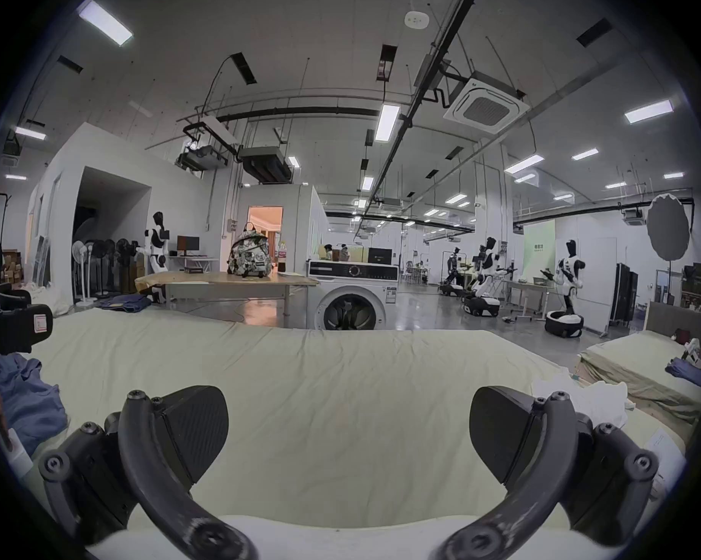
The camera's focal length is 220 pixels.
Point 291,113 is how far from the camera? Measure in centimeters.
About 320 cm from the camera.
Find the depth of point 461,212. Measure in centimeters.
The depth is 749 cm.
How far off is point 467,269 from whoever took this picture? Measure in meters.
It's 6.23 m away.
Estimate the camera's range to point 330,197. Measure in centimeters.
Looks like 826 cm.
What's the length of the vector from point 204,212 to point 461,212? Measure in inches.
I get 351 in.
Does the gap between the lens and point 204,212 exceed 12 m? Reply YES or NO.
NO.
